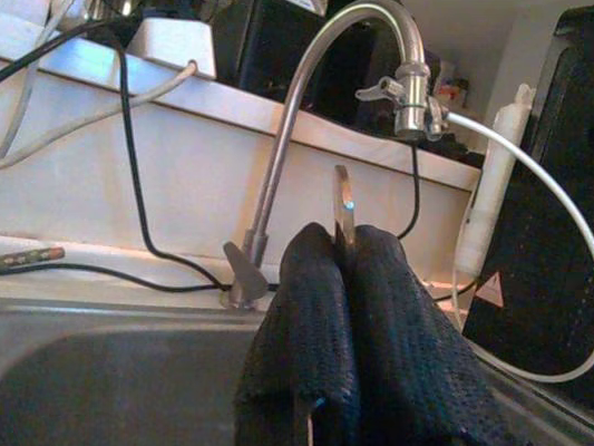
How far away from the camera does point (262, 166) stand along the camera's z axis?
55.9 cm

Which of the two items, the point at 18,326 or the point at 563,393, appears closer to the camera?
the point at 18,326

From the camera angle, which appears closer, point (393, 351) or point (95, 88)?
point (393, 351)

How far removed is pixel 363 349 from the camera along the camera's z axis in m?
0.068

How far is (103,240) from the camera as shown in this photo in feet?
1.602

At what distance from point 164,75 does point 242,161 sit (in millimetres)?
137

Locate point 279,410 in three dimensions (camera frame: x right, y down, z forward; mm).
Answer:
(-2, 25, 59)

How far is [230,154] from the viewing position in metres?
0.535

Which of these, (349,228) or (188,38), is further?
(188,38)

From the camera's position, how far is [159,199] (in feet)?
1.661

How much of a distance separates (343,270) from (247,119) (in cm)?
45.2

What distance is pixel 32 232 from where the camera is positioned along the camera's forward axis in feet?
1.479

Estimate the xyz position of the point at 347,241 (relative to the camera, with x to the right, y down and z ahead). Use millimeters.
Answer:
(10, 4, 90)

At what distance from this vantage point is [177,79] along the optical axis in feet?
1.427

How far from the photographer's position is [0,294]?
0.401 metres

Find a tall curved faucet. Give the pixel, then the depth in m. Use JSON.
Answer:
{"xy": [286, 120], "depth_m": 0.491}

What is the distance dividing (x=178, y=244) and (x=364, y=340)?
1.603 ft

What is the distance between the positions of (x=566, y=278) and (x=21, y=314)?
0.555m
